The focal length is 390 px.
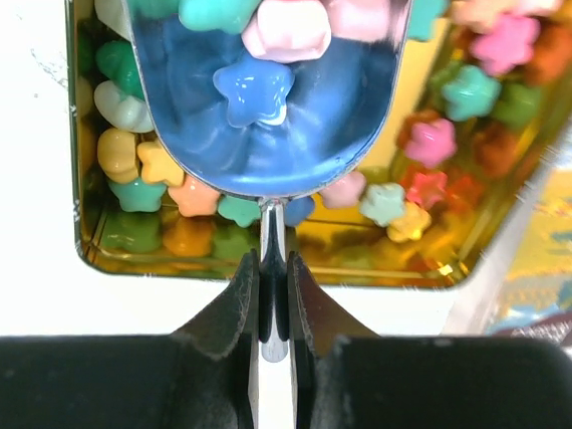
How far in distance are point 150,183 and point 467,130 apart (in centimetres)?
14.6

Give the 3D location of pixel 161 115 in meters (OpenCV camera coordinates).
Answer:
(-0.035, -0.028, 0.109)

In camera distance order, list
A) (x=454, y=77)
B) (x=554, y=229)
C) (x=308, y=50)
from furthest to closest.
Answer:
1. (x=554, y=229)
2. (x=454, y=77)
3. (x=308, y=50)

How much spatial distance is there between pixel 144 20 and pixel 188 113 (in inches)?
1.01

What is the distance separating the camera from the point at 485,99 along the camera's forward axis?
17.4 cm

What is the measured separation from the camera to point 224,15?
3.99 inches

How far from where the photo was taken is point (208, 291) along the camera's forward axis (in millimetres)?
234

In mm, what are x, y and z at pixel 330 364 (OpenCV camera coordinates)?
(5, 15, 40)

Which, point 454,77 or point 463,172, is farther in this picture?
point 463,172

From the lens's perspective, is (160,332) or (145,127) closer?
(145,127)

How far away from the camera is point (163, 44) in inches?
4.02

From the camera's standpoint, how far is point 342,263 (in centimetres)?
20.4

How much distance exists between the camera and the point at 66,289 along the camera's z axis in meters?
0.213

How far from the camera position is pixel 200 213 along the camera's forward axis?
178 millimetres

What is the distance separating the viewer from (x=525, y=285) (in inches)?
9.75

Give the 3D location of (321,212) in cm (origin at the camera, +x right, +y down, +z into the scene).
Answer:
(1.9, -0.1, 20.8)

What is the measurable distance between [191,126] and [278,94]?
0.088ft

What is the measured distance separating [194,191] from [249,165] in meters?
0.059

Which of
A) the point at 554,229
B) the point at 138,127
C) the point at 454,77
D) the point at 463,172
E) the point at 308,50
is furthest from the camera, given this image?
the point at 554,229

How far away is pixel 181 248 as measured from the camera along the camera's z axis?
0.167 m

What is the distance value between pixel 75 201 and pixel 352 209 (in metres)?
0.134

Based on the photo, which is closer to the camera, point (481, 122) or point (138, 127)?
point (138, 127)

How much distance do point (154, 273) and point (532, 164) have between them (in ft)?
0.534
